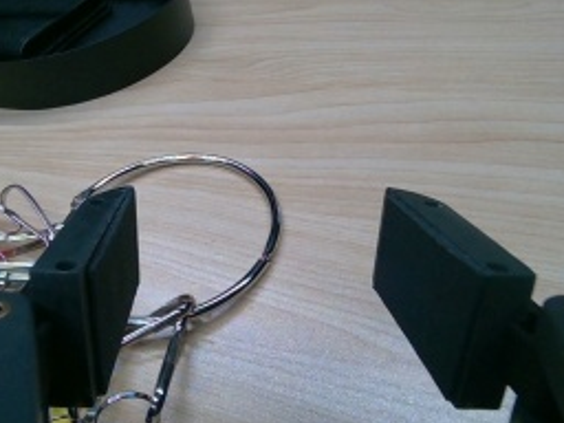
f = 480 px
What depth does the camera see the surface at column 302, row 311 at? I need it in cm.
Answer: 15.3 cm
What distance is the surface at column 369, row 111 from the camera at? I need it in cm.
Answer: 22.5 cm
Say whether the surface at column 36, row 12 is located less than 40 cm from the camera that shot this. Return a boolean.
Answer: true
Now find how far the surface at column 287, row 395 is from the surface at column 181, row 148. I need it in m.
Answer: 0.124 m
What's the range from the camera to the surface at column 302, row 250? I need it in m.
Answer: 0.170 m
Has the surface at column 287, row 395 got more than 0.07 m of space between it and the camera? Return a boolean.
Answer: true
